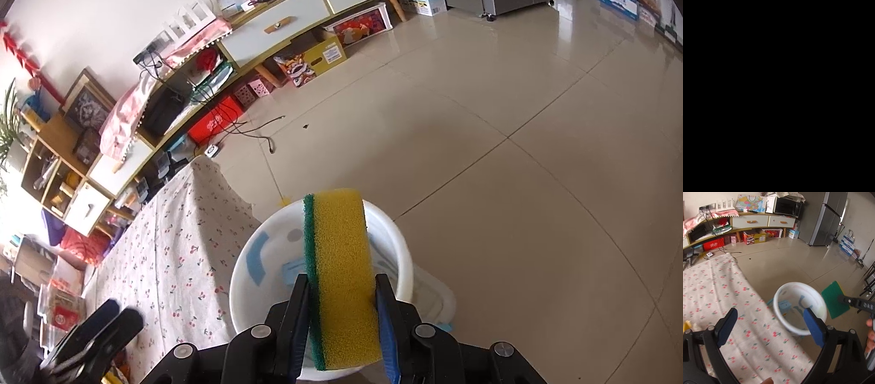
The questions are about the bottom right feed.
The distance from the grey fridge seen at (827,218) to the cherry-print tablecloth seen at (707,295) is 171.2cm.
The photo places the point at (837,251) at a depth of 176.6cm.
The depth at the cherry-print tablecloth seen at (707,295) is 20.1cm.
